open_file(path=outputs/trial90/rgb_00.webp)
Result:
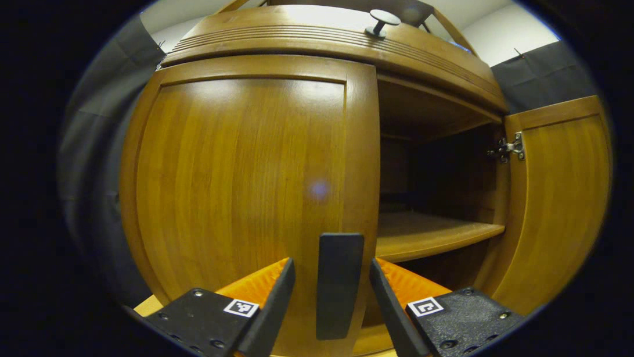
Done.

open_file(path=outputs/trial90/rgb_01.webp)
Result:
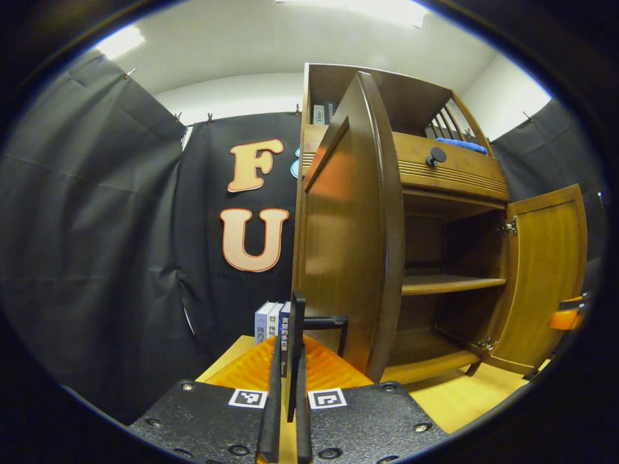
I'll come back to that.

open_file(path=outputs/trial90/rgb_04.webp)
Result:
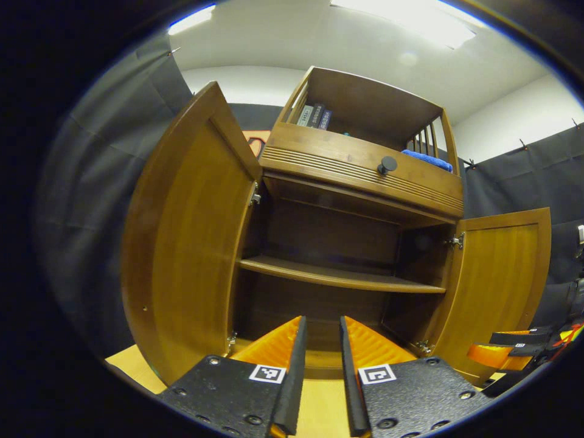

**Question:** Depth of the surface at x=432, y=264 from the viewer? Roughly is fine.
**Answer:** Its depth is about 48 cm.

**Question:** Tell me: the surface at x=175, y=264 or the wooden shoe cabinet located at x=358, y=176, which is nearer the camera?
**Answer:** It looks like the surface at x=175, y=264 is nearer.

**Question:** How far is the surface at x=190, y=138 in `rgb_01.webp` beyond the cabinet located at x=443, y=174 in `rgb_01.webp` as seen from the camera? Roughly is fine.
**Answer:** 58 cm farther.

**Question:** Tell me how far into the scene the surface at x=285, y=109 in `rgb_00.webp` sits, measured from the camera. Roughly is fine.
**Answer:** Estimated at 15 cm.

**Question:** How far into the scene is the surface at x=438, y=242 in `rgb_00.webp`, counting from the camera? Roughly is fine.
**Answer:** About 19 cm from the camera.

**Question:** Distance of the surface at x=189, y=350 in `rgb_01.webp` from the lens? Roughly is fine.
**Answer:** Somewhere near 73 cm.

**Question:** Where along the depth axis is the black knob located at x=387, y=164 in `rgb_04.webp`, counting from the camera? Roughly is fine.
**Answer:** The depth is 38 cm.

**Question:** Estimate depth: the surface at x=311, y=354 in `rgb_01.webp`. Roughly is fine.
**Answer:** It's roughly 10 cm from the lens.

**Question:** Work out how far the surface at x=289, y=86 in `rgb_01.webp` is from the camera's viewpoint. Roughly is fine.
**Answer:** About 109 cm from the camera.

